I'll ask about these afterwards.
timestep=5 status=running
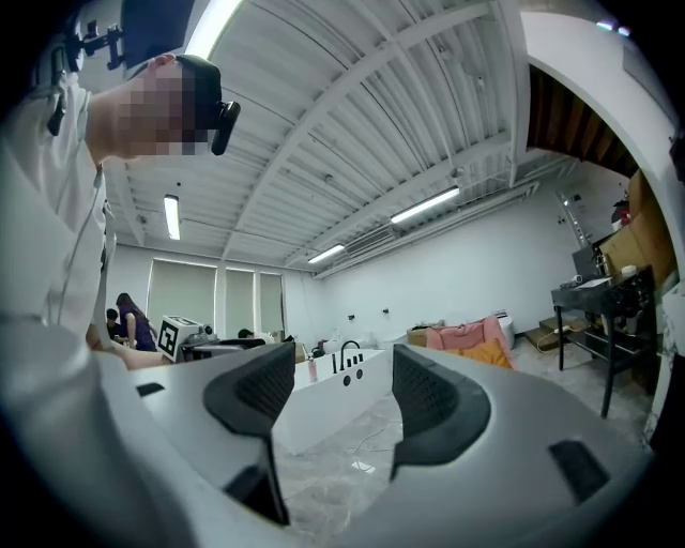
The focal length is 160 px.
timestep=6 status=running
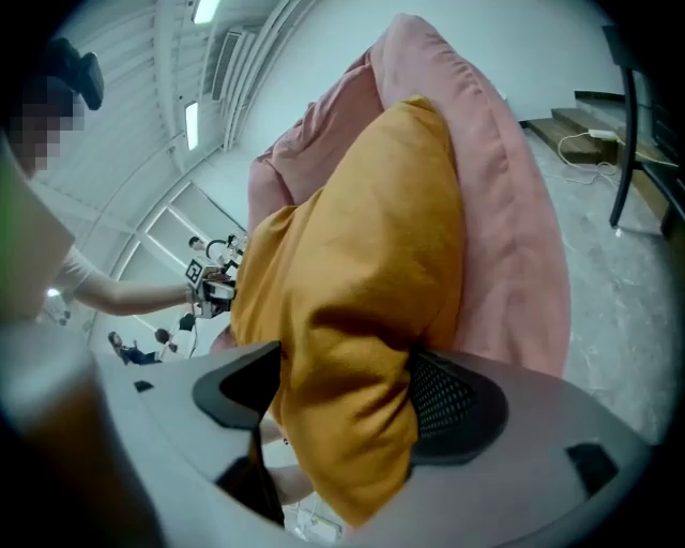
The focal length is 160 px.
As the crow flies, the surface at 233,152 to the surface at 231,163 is 0.32m.
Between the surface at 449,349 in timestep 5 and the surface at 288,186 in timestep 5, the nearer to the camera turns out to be the surface at 449,349 in timestep 5.
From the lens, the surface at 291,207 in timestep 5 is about 2.52m away.
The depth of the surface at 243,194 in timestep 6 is 3.52m.
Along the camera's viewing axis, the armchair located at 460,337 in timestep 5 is 1.15m out.
